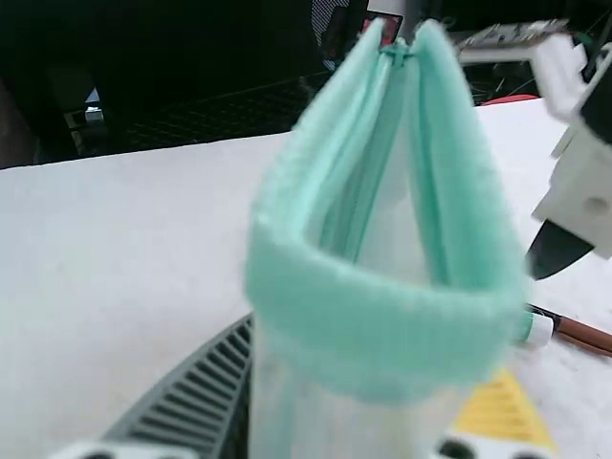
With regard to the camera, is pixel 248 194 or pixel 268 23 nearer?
pixel 248 194

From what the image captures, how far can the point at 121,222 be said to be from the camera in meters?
0.362

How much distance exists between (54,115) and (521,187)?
4.221ft

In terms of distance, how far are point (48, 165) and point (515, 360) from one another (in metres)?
0.432

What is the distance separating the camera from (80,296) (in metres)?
0.301

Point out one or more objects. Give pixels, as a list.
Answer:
- pouch (382, 249)

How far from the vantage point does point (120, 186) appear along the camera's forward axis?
0.397 meters

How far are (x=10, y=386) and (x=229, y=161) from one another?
0.263 m

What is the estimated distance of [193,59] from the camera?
634 mm

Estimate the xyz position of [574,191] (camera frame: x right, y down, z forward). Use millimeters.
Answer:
(129, -18, 210)

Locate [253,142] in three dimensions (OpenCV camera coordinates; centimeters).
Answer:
(-5.6, -9.4, 46.6)

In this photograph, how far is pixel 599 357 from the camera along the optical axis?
0.277 m

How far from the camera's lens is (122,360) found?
0.870 feet

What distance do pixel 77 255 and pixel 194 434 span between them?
27.4 cm

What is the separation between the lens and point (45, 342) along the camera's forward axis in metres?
0.273

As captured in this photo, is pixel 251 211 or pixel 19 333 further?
pixel 251 211

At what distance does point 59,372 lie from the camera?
0.258 meters

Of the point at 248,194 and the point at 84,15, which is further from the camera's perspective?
the point at 84,15
